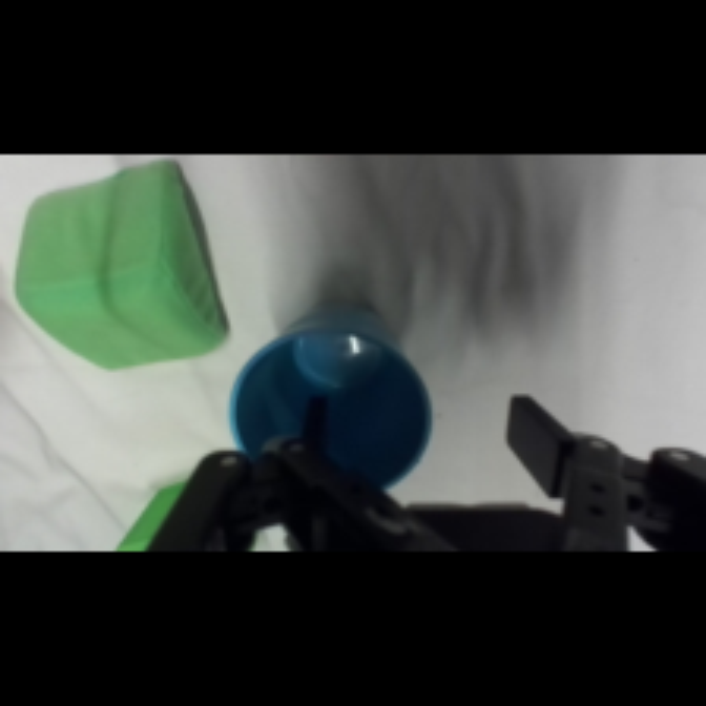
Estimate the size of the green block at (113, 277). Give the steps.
Real span ≈ 8.8 cm
Edge pixels: (91, 188), (135, 363)
Span in the image = √((135 − 91)² + (363 − 188)²) = 180 px
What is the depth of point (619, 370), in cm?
21.8
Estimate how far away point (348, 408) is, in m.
0.198
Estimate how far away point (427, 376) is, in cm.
22.5
